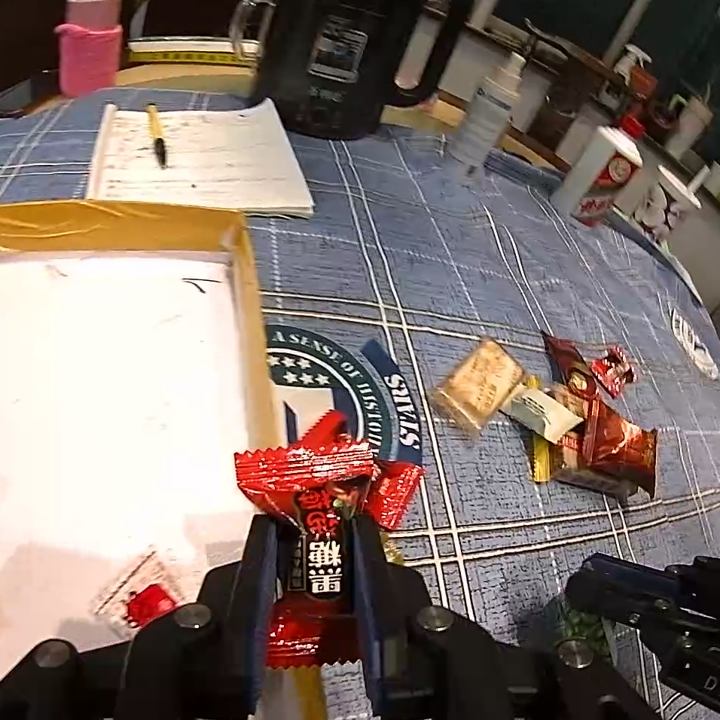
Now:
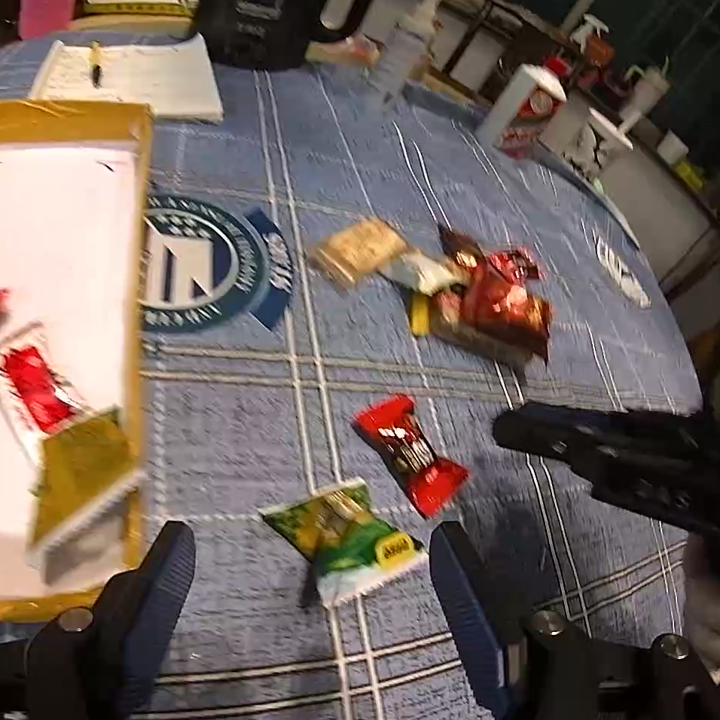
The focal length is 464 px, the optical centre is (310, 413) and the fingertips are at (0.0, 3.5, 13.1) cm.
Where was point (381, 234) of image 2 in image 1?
[498, 363]
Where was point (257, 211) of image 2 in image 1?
[371, 341]
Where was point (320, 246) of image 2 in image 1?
[442, 386]
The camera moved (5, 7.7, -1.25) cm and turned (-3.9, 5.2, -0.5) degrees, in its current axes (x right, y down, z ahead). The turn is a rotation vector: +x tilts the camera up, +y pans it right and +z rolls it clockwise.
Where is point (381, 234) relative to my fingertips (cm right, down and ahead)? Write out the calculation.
In image 1: (498, 363)
Lens distortion: too large to triangulate
Depth ≈ 32.0 cm
Right of the camera ≈ 5.2 cm
Down from the camera ≈ -13.1 cm
Offset = (right, down, depth) − fingertips = (5.2, -13.1, 32.0) − (0.0, 3.5, 13.1) = (5.2, -16.6, 18.9) cm
Is that point where the fingertips would close? no
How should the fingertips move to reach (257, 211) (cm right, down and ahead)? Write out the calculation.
In image 1: (371, 341)
Lens distortion: too large to triangulate
Depth ≈ 30.1 cm
Right of the camera ≈ -3.7 cm
Down from the camera ≈ -14.1 cm
Offset = (right, down, depth) − fingertips = (-3.7, -14.1, 30.1) − (0.0, 3.5, 13.1) = (-3.7, -17.6, 17.0) cm
Is that point where the fingertips would close? no
